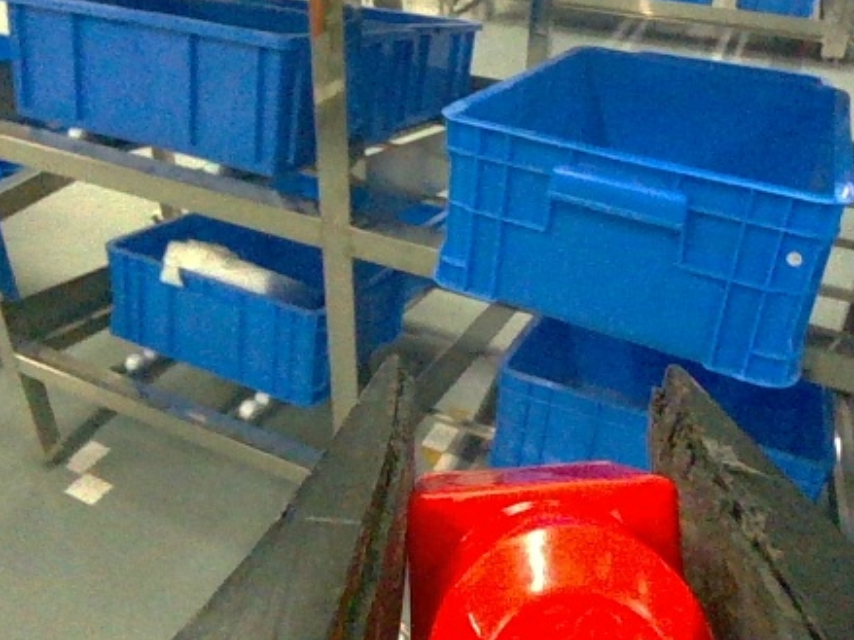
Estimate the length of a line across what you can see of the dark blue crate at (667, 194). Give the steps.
Real size ≈ 31.1 cm
Edges: (447, 126), (830, 244)
Apparent size = √((830 - 447)² + (244 - 126)²) = 401 px
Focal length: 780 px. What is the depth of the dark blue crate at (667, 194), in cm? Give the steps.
Distance from the camera = focal length × real size / apparent size = 780 × 31.1 / 401 = 60.5 cm
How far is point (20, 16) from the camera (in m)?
1.05
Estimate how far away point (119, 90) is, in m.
1.01
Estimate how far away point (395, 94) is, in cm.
119.1
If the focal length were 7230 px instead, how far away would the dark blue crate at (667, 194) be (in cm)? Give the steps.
Distance from the camera = focal length × real size / apparent size = 7230 × 31.1 / 401 = 560.7 cm
